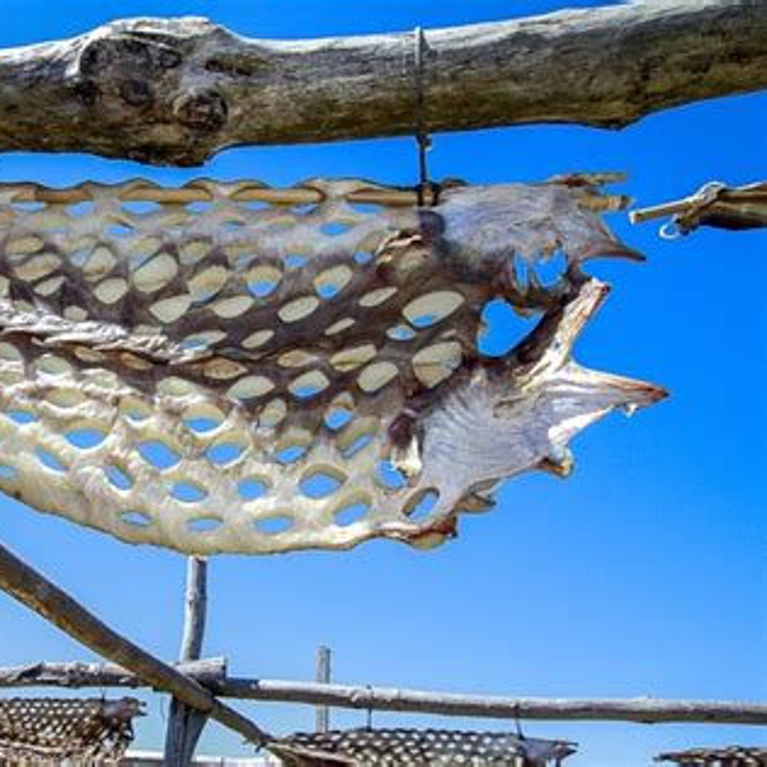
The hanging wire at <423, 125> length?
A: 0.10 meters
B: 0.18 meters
B: 0.18 meters
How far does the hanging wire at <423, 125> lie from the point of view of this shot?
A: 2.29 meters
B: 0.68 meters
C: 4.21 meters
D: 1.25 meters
A: 2.29 meters
